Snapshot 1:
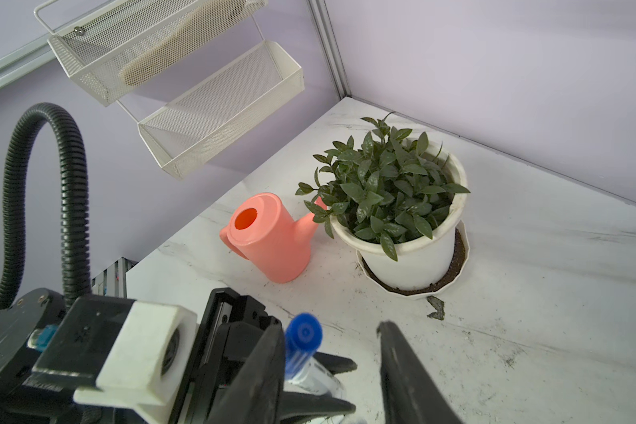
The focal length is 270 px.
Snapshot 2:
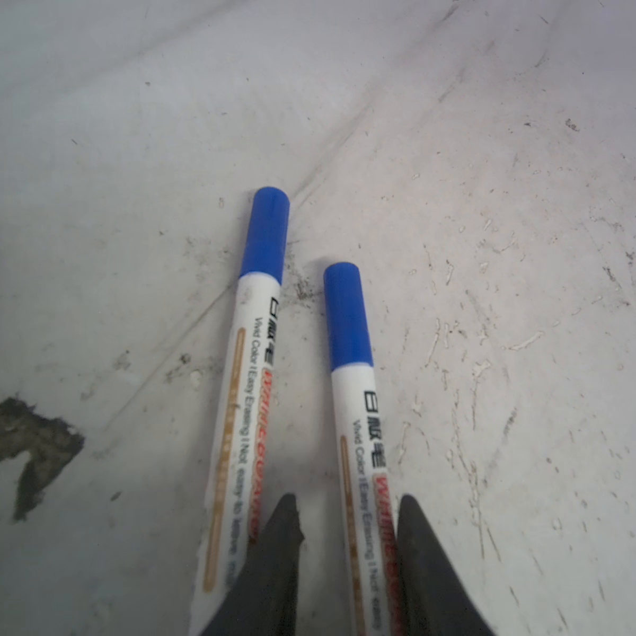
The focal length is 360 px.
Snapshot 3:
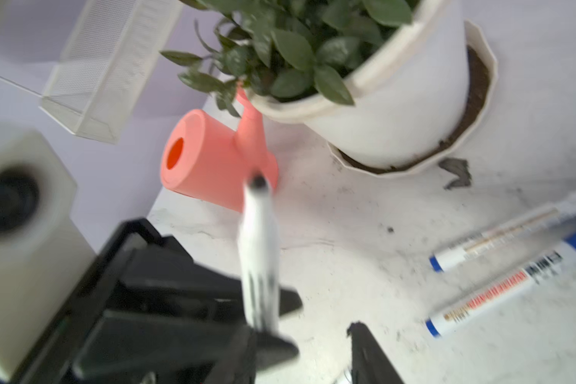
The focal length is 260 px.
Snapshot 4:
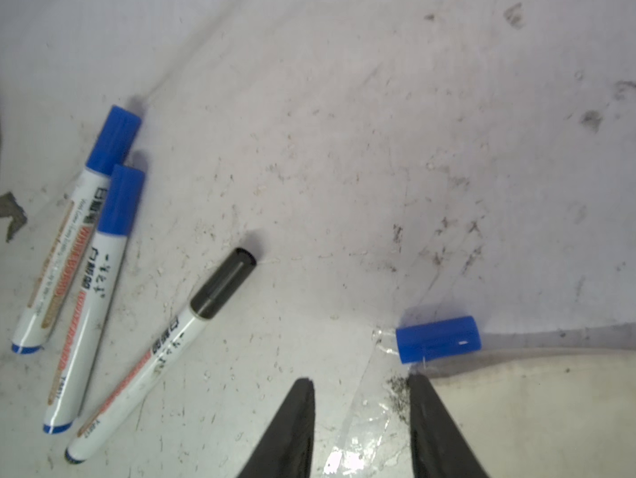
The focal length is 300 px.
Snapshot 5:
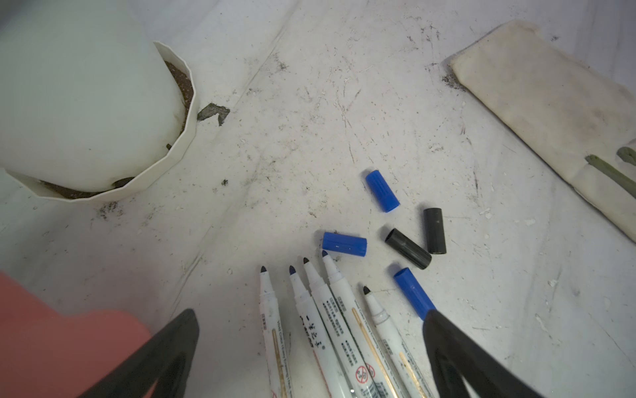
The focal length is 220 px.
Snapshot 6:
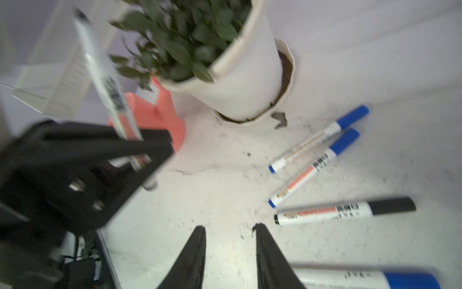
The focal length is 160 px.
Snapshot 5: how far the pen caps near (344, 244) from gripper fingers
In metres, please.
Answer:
About 0.09 m
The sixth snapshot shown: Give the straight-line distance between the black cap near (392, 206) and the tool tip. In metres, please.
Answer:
About 0.18 m
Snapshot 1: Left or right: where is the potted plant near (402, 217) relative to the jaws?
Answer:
Right
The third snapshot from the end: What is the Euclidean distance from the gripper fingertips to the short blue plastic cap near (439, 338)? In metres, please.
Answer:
About 0.05 m
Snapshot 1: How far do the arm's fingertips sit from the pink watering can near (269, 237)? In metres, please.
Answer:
About 0.31 m
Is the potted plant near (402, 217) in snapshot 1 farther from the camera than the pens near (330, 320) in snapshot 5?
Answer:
Yes
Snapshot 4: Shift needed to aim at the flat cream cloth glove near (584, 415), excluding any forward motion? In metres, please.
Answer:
Right by 0.09 m, down by 0.03 m
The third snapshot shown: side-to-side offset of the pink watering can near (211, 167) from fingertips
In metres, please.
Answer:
Left by 0.09 m
